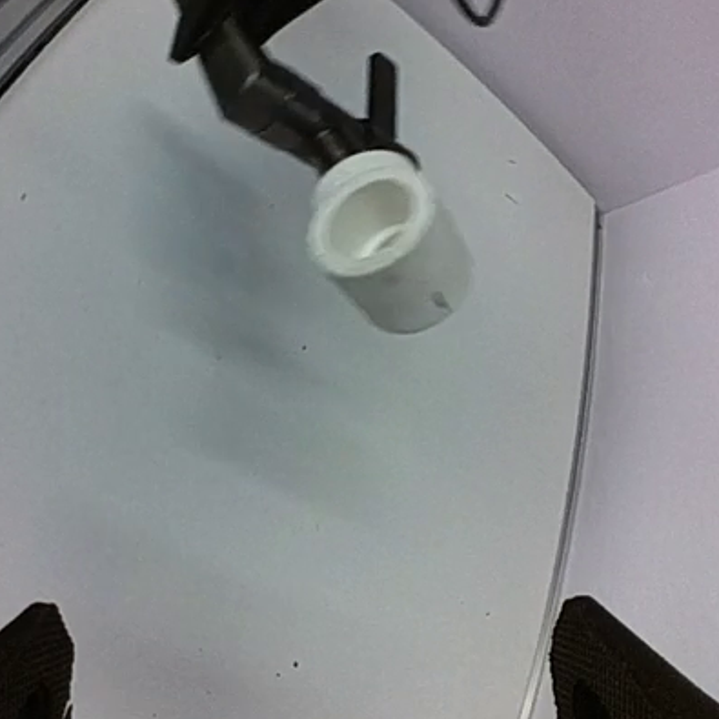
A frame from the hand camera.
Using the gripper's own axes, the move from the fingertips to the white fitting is 1.7 cm right, 3.4 cm up and 9.5 cm forward.
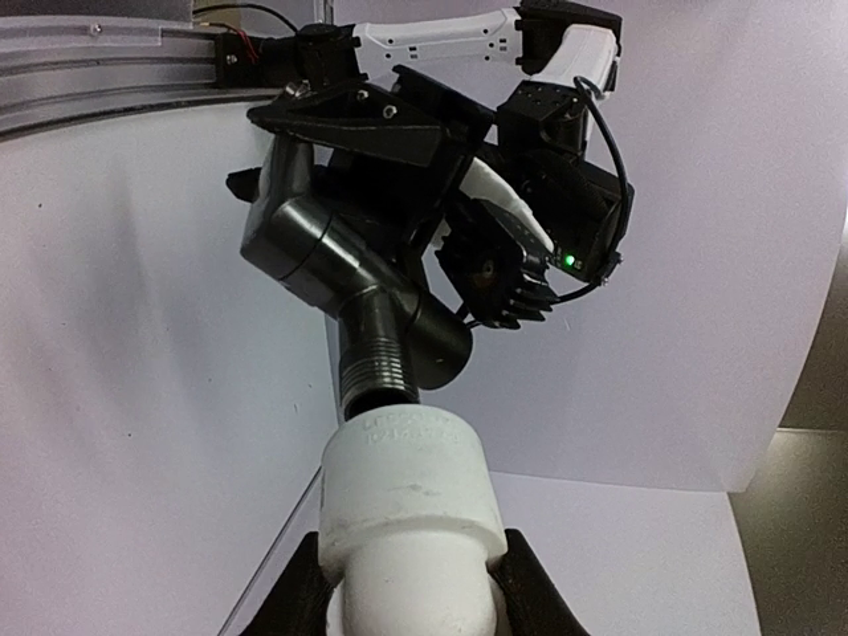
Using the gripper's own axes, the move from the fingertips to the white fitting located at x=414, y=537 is 0.2 cm left, 2.2 cm up and 1.3 cm back.
